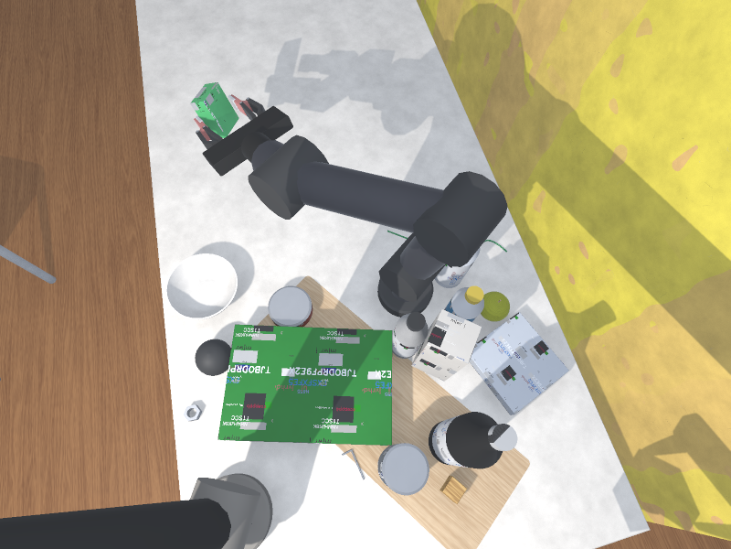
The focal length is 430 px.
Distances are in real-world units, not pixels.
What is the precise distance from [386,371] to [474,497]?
10.40 inches

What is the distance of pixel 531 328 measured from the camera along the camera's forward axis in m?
0.84

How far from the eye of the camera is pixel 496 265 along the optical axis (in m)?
0.92

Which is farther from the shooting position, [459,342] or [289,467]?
[289,467]

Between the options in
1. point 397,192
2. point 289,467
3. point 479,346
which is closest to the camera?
point 397,192

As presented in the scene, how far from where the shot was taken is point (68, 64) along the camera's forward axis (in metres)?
2.02

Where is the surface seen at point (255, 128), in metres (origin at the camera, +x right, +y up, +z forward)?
(-0.187, 0.248, 0.730)

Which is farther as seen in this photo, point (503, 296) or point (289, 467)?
point (503, 296)

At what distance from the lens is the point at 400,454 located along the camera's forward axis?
26.38 inches

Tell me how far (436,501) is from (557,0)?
89.3 centimetres

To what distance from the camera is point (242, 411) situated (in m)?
0.74

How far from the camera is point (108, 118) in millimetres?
1913

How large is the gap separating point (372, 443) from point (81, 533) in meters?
0.45

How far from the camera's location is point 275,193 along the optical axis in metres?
0.59

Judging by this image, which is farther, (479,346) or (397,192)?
(479,346)

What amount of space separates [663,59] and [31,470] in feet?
6.25

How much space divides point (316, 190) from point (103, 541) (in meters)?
0.44

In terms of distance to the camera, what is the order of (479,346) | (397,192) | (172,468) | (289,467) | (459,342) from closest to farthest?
1. (397,192)
2. (459,342)
3. (289,467)
4. (479,346)
5. (172,468)

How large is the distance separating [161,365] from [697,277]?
5.013 feet

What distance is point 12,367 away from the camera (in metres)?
1.49

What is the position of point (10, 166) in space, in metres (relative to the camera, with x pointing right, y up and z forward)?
(-1.487, 0.450, 1.799)

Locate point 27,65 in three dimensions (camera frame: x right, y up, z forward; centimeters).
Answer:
(-158.3, 97.9, 201.3)

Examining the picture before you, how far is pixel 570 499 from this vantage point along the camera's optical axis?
2.477 ft
